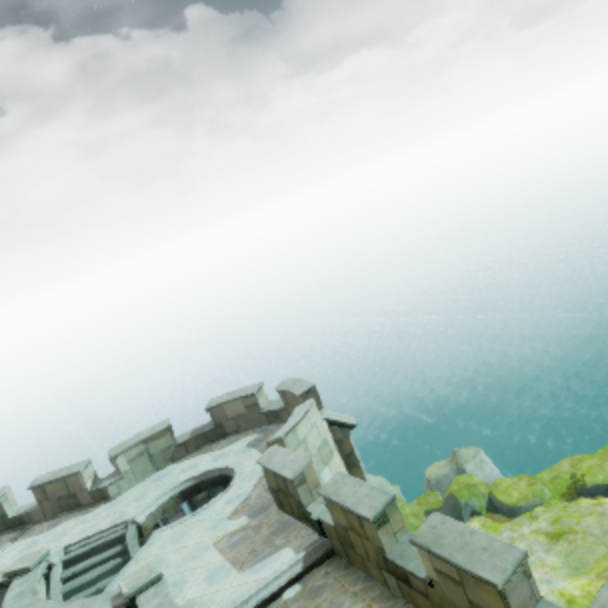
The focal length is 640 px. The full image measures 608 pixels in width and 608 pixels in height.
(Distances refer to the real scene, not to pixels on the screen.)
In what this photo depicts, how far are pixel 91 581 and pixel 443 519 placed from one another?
14.6 metres

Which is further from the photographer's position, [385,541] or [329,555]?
[329,555]

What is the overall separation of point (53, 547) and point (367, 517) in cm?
1485

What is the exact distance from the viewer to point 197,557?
18182 millimetres

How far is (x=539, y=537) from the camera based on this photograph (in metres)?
27.2

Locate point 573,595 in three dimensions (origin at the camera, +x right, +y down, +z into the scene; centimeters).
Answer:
(959, 1017, 2259)

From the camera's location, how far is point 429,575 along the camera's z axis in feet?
37.2

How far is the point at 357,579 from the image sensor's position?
14.4 m

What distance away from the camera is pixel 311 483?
54.0ft

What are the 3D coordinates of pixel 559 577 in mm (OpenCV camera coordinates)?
(9891, 10372, 24570)

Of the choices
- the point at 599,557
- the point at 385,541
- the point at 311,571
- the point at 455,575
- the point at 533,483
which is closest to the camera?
the point at 455,575

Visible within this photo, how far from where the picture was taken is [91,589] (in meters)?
22.1

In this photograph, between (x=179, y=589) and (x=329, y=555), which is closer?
(x=329, y=555)

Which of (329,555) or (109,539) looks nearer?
(329,555)

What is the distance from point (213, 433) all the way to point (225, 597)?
37.3ft

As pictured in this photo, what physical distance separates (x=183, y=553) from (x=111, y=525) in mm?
5217

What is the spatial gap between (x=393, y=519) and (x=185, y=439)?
15.3 m

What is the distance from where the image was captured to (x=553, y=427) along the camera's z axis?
63.6 metres

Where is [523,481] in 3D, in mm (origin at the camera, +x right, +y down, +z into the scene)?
(10651, 8437, 30517)

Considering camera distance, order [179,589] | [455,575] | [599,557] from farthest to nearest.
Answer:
[599,557] → [179,589] → [455,575]

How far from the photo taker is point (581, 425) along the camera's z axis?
61694mm

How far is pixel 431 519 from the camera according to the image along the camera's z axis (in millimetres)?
11387

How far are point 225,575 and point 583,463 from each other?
20.1m
